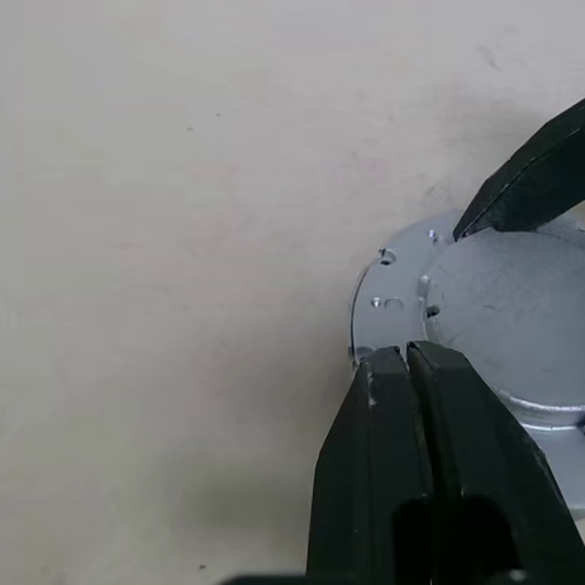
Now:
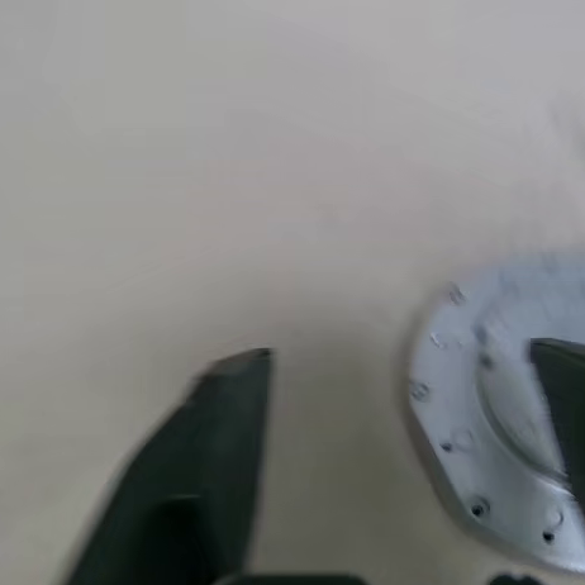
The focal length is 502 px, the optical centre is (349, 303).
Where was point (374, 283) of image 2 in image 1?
[302, 274]
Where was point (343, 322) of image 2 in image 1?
[271, 321]
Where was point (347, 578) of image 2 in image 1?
on the gripper
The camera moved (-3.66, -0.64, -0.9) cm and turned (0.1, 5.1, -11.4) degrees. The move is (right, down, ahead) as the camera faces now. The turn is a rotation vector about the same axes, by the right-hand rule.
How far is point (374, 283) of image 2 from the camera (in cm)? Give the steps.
Same point in image 1: (302, 274)
Lens distortion: small
Corrected for the turn = (302, 274) rotated by (-0.1, -5.1, 11.4) degrees = (263, 261)
Parallax in x = 263 − 374 = -111 px
Pixels from centre = 263 − 349 = -86 px
Depth = (focal length × move right − pixels from centre × move ahead) / parallax = (502 × (-3.66) − (-86) × (-0.9)) / (-111) = (-1837.32 − 77.4) / (-111) = -1914.72 / (-111) = 17.2 cm
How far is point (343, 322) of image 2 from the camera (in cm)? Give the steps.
Same point in image 1: (271, 321)
Lens distortion: small
Corrected for the turn = (271, 321) rotated by (-0.1, -5.1, 11.4) degrees = (223, 302)
Parallax in x = 223 − 343 = -120 px
Pixels from centre = 223 − 349 = -126 px
Depth = (focal length × move right − pixels from centre × move ahead) / parallax = (502 × (-3.66) − (-126) × (-0.9)) / (-120) = (-1837.32 − 113.4) / (-120) = -1950.72 / (-120) = 16.3 cm
